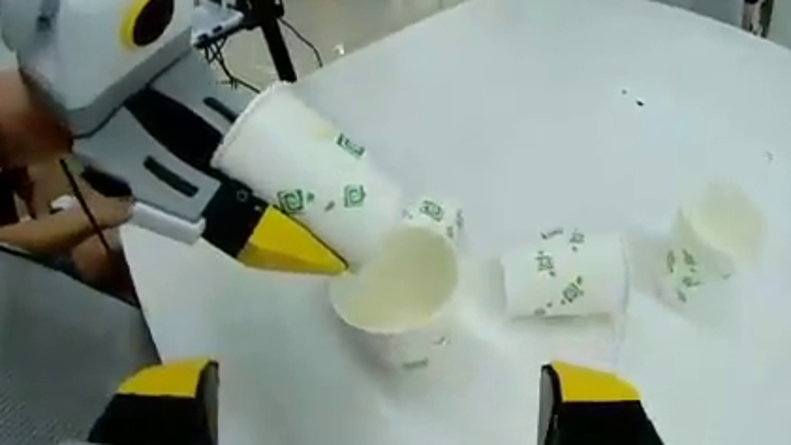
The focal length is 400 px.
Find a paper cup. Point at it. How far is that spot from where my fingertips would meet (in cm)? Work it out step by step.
Where the fingertips would meet: at (409, 335), depth ≈ 12.8 cm
Paper cup: at (280, 145), depth ≈ 16.9 cm
Forward = object depth − fingertip depth = 16.9 − 12.8 = 4.1 cm
Right of the fingertips ≈ -5.3 cm
Down from the fingertips ≈ -6.8 cm
Total distance = √(forward² + right² + down²) = √(4.1² + (-5.3)² + (-6.8)²) = 9.5 cm
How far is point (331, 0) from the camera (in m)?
4.225
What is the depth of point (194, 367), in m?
0.094
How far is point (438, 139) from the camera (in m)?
0.457
